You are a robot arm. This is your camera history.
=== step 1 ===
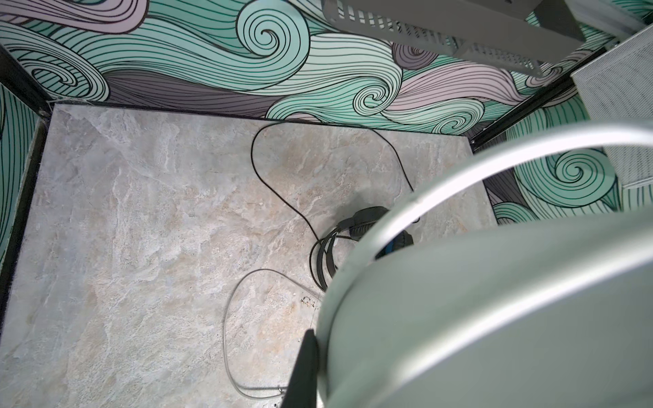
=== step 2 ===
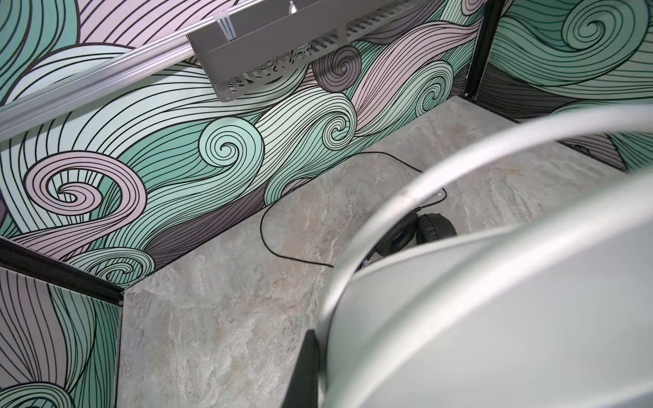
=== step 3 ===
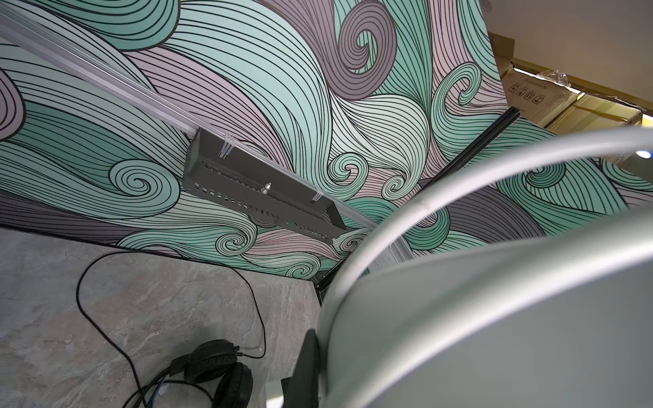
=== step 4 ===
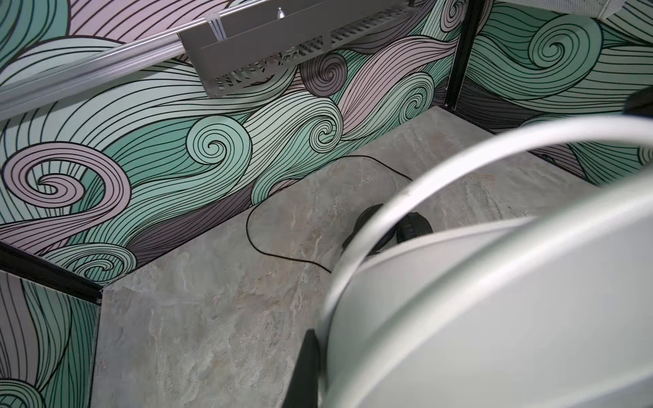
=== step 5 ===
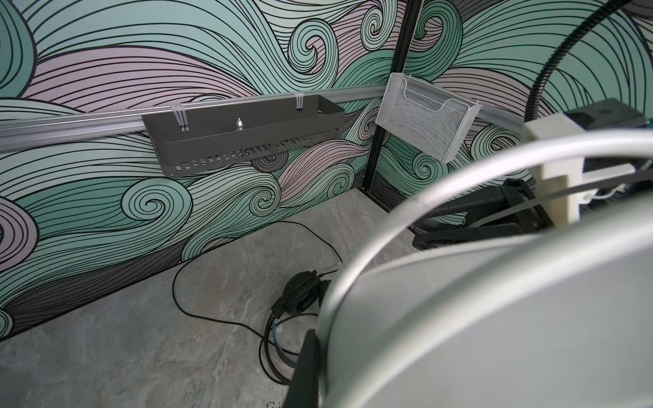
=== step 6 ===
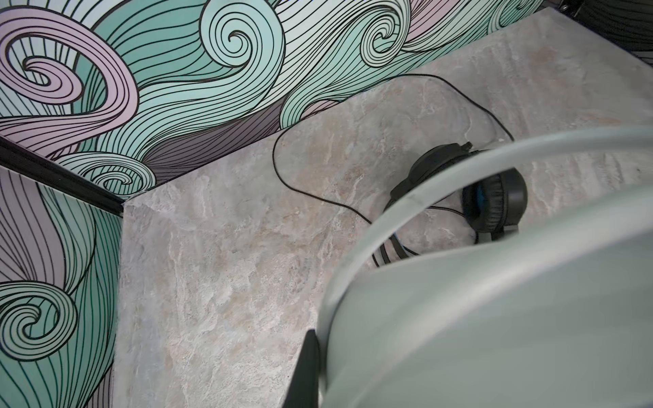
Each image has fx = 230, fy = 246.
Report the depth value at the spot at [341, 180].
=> 46.5 centimeters
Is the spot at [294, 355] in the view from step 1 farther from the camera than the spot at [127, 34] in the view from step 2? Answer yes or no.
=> yes
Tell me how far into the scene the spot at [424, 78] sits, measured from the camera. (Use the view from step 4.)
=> 72.2 centimeters
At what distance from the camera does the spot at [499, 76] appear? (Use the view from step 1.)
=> 60.2 centimeters
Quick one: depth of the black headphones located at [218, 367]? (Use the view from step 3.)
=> 49.9 centimeters
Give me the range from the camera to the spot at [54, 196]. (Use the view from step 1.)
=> 41.6 centimeters
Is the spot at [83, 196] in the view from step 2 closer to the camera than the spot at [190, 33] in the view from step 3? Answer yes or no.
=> no
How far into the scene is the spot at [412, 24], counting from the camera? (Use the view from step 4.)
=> 59.5 centimeters
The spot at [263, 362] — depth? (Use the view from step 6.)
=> 36.1 centimeters
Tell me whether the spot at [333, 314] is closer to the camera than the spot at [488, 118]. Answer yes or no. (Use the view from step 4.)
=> yes
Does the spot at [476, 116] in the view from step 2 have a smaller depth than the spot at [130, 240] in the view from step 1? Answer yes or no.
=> no
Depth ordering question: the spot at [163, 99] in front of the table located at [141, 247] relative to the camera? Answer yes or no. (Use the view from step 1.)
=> no
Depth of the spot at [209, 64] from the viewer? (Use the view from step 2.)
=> 29.5 centimeters
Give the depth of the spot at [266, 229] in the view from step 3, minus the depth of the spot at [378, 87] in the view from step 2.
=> 14.3 centimeters
